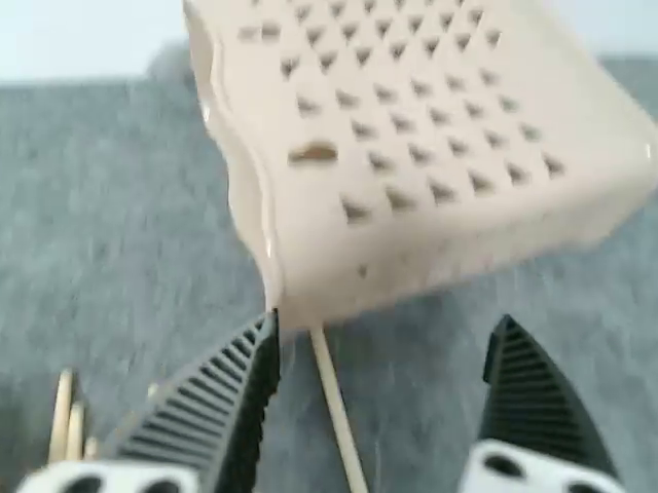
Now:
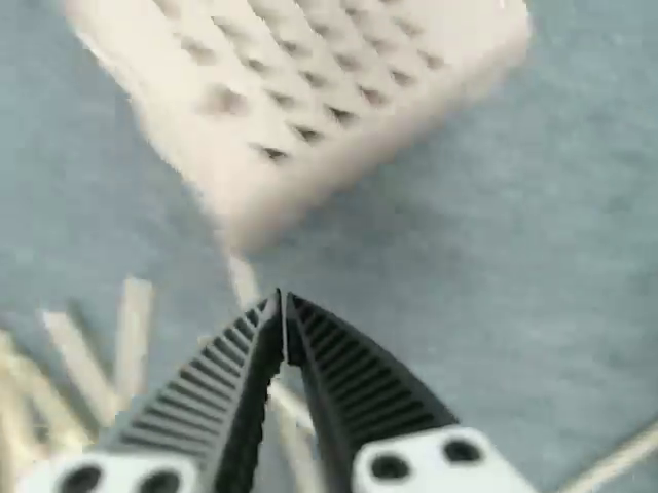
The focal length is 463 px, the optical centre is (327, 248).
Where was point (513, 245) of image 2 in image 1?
out of view
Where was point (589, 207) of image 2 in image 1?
out of view
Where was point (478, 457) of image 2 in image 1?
on the gripper
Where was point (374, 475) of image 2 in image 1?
on the gripper
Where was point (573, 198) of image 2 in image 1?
out of view
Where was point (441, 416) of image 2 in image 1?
on the gripper
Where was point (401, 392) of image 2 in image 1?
on the gripper
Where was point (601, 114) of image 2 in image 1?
out of view
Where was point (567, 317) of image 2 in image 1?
out of view
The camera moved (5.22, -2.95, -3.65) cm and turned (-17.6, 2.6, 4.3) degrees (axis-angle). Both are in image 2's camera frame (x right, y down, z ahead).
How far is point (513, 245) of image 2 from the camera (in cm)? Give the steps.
Match in image 1: out of view, so can't triangulate
Estimated depth ≈ 22.9 cm
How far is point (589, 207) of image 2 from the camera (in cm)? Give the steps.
Match in image 1: out of view, so can't triangulate
Estimated depth ≈ 23.3 cm
